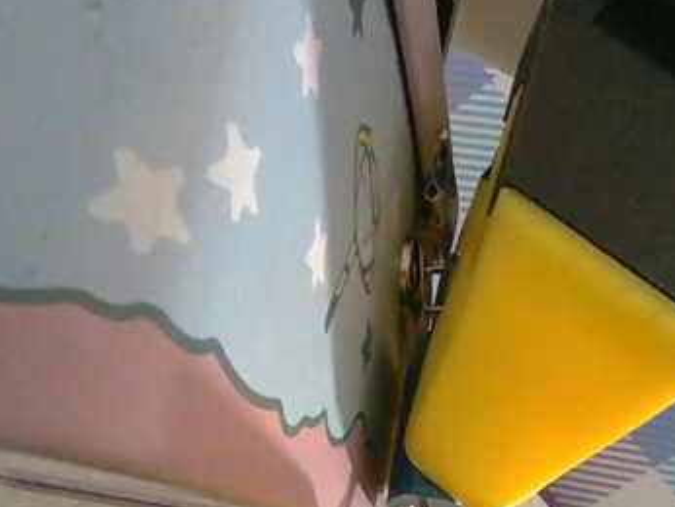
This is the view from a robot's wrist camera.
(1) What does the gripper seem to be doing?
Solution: It seems to be working at the small metal fittings along the edge of the decorated panel, though the exact task isn't clear.
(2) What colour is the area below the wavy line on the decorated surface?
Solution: It is pink.
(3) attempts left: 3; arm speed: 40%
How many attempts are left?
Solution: 3 attempts
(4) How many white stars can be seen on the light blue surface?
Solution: There are four white stars.
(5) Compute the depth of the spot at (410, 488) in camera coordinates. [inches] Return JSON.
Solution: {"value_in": 4.5}
